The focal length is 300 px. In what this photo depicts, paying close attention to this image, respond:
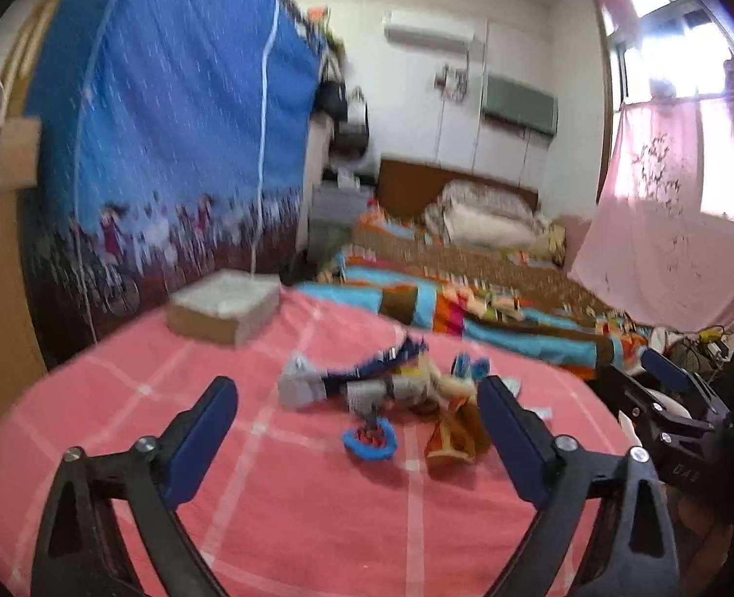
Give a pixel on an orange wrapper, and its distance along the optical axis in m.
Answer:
(456, 436), 0.186 m

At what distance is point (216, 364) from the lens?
0.24 meters

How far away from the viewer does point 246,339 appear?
287 mm

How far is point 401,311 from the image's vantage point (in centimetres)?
61.3

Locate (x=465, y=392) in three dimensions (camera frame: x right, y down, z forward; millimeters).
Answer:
(66, 62, 186)

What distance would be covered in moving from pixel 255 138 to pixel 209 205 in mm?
370

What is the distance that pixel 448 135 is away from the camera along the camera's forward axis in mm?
2287

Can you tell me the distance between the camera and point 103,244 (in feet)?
1.52

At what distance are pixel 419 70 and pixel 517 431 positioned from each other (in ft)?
9.55

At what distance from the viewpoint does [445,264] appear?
1.34 m

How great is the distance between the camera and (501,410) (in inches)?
3.42

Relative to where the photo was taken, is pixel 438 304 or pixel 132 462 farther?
pixel 438 304

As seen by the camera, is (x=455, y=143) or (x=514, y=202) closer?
(x=514, y=202)

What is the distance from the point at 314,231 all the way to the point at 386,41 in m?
1.94

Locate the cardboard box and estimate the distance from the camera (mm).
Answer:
(225, 307), 277 mm

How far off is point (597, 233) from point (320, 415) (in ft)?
6.41

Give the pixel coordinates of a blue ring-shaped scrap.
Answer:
(369,438)

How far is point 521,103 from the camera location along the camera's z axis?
199.4 cm

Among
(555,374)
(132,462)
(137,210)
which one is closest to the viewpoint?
(132,462)

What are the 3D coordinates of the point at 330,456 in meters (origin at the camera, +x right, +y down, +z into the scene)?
(-0.023, 0.103, 0.176)
